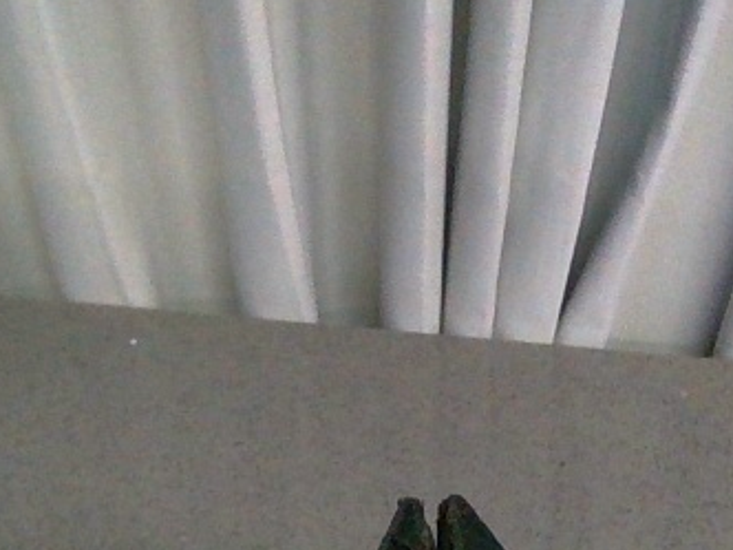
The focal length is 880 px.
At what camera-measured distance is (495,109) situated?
48.5 cm

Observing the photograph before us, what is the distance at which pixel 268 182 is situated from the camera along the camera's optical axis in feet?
1.82

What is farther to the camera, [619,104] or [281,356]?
[281,356]

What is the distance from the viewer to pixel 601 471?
0.48 meters

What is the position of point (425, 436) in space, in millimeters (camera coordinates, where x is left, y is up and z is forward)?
(-34, -94, 507)

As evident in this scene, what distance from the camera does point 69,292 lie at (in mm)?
649

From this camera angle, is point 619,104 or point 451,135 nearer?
point 619,104

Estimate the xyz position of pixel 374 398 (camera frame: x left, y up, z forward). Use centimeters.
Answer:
(-0.5, -7.7, 54.0)

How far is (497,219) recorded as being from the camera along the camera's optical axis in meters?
0.53

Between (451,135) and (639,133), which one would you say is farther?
(451,135)

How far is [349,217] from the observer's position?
589 mm

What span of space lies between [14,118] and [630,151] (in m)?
0.39

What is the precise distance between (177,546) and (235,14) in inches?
11.30

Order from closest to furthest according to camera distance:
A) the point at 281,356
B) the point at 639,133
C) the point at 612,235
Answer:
the point at 639,133 → the point at 612,235 → the point at 281,356

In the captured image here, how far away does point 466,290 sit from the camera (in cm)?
57.2

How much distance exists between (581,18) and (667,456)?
9.46 inches

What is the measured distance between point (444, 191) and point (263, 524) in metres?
0.23

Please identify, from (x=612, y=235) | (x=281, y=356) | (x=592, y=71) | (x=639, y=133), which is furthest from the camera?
(x=281, y=356)

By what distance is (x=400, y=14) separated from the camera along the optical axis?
47.7 cm

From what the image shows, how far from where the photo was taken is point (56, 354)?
1.937ft

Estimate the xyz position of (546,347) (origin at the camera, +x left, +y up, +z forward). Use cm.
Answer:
(-11.9, -4.9, 58.1)

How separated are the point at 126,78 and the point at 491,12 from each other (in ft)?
0.79

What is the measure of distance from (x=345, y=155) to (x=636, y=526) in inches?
11.12
